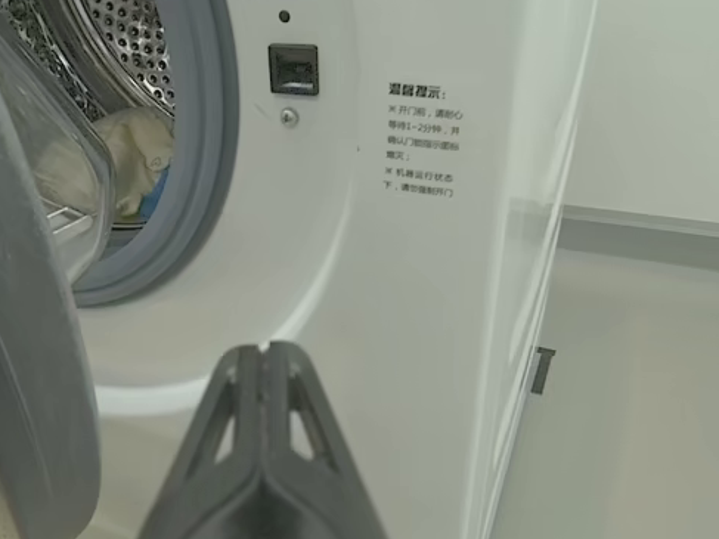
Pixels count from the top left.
- farther object (the spot at (x=369, y=350) | the spot at (x=399, y=39)): The spot at (x=369, y=350)
- straight-line distance the spot at (x=399, y=39) to the spot at (x=514, y=231): 4.3 inches
- depth of the spot at (x=514, y=231): 13.4 inches
- distance between the spot at (x=691, y=353) and the spot at (x=697, y=248): 9.4 inches
- depth reading for the spot at (x=691, y=353): 34.9 inches
- estimated depth of the spot at (x=524, y=33): 10.4 inches
- nearer of the spot at (x=697, y=248) and the spot at (x=397, y=437): The spot at (x=397, y=437)
- line length the spot at (x=524, y=33) to the spot at (x=369, y=350): 6.6 inches
